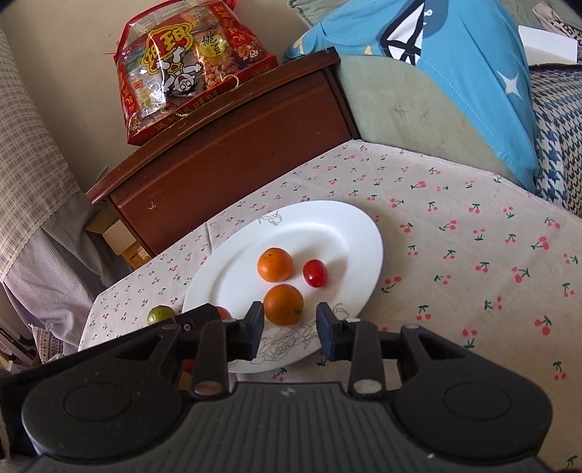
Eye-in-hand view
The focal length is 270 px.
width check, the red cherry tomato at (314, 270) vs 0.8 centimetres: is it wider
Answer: yes
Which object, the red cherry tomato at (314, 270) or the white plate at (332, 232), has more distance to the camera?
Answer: the white plate
